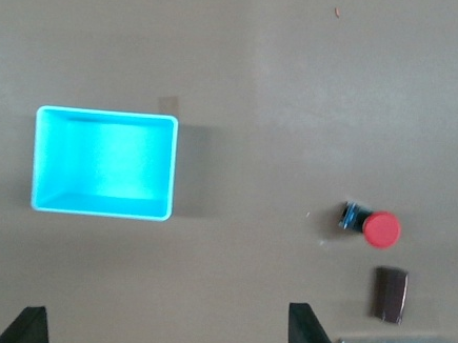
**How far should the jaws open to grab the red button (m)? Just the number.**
0.038

